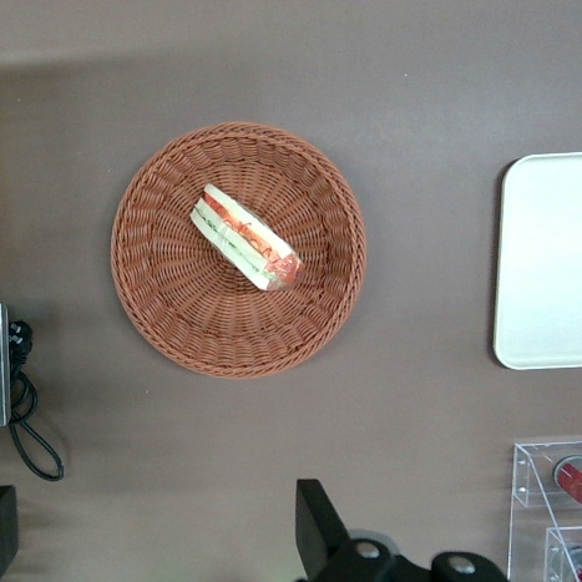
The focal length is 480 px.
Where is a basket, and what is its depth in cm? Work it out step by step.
Pixel: (186, 299)
Endpoints: (238, 122), (238, 378)
Span in the image = 378 - 122 = 256 px
Real span: about 29.3 cm
Depth = focal length * real span / span in the image = 480 * 29.3 / 256 = 54.9 cm
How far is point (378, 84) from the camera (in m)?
0.563
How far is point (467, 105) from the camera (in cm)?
56.4
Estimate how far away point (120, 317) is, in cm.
62.7
